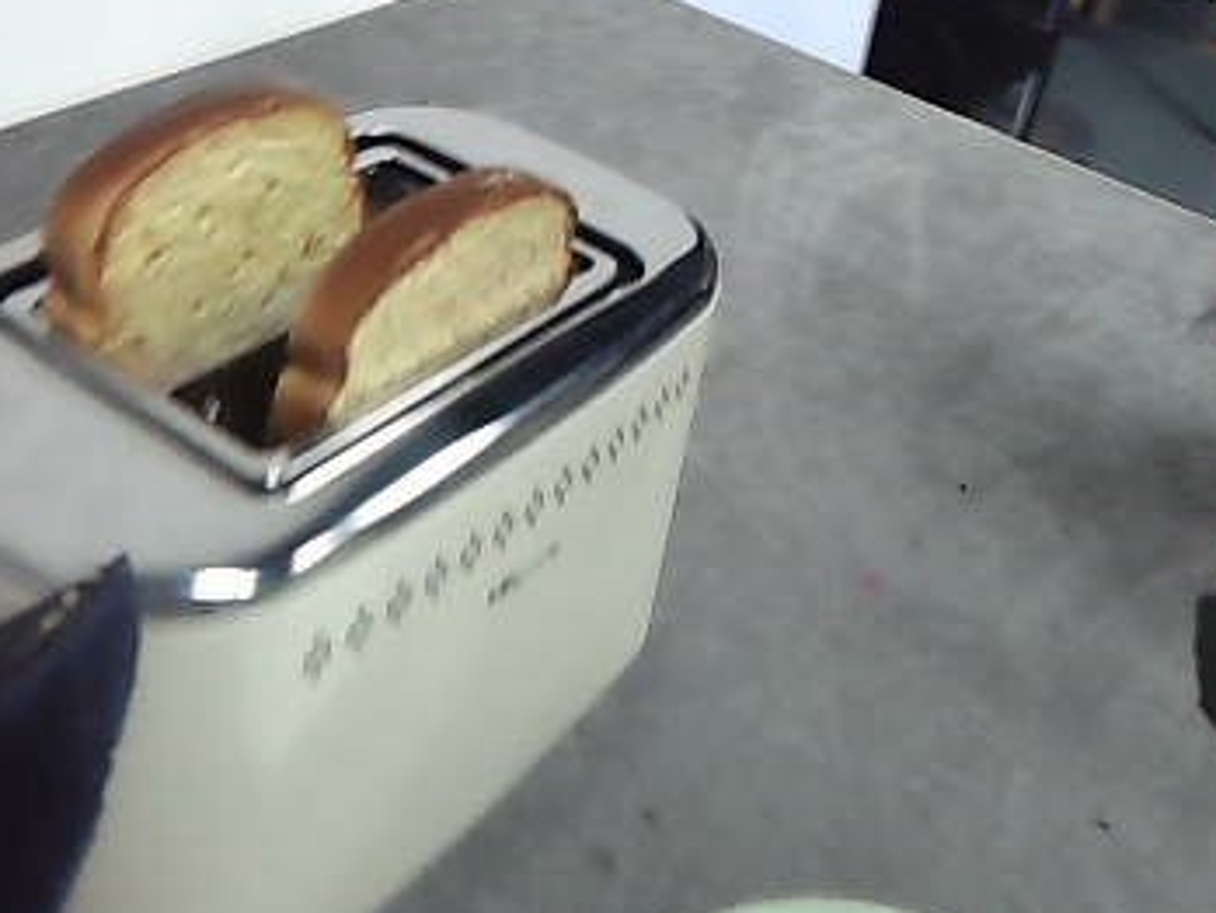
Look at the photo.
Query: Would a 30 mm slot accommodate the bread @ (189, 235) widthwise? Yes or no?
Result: No.
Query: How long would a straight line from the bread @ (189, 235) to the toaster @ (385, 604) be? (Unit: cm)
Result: 12.0 cm.
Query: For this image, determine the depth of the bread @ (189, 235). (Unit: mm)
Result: 439 mm.
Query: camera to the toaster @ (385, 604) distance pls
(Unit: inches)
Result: 15.7 in.
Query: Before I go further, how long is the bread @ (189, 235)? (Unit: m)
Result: 0.101 m.
